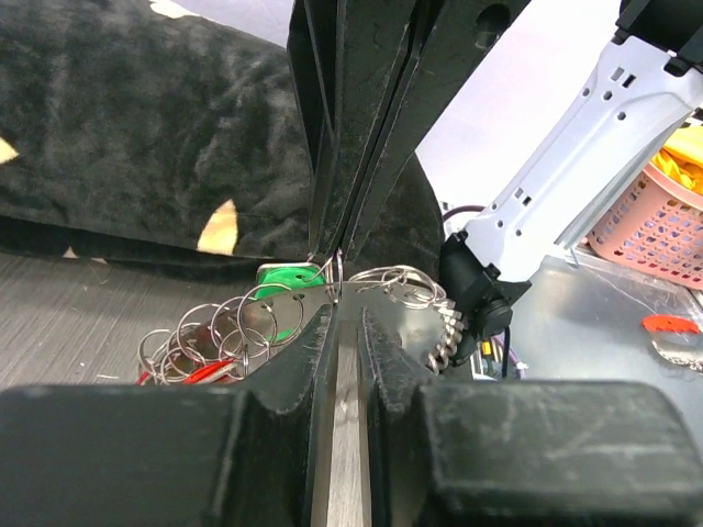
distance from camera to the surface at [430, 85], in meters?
About 0.105 m
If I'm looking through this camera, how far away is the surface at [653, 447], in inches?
About 1.2 in
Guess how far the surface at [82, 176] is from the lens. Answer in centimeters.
About 34.6 cm
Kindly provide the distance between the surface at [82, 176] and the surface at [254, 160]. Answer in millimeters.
About 137 mm
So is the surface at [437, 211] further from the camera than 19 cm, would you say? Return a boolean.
True
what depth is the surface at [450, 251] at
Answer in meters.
About 0.408 m
